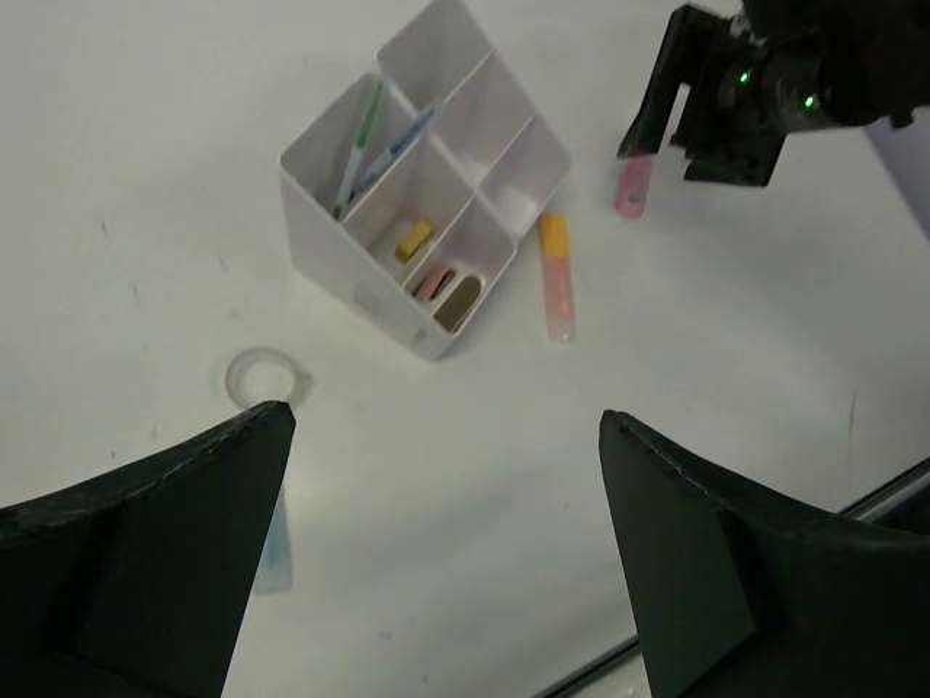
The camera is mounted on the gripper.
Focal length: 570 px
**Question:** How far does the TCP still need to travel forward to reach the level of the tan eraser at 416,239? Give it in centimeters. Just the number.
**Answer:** 27.7

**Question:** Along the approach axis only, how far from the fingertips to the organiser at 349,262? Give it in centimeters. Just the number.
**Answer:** 20.3

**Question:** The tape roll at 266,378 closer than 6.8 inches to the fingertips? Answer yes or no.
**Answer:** No

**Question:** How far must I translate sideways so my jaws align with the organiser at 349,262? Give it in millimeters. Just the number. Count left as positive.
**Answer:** 72

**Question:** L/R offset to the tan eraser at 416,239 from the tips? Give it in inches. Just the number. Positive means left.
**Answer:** 1.4

